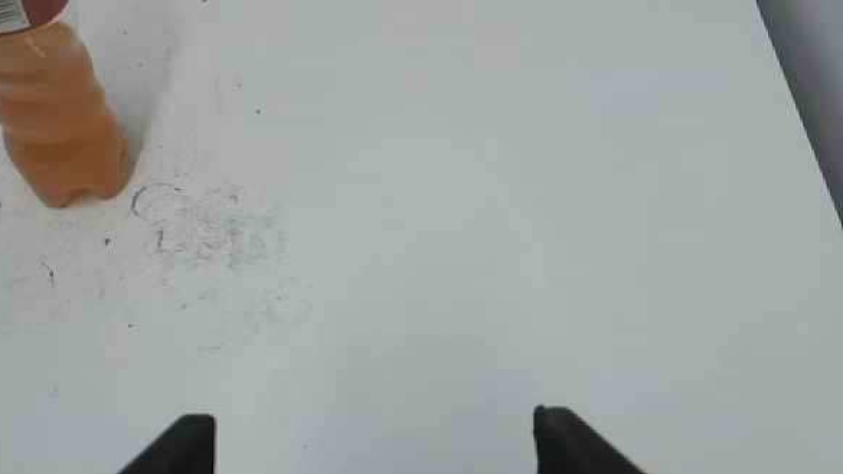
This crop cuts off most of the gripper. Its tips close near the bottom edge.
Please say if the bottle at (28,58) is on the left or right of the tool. left
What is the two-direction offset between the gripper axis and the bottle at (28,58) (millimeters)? 149 millimeters left; 48 millimeters up
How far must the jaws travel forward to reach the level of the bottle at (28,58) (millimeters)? 238 millimeters
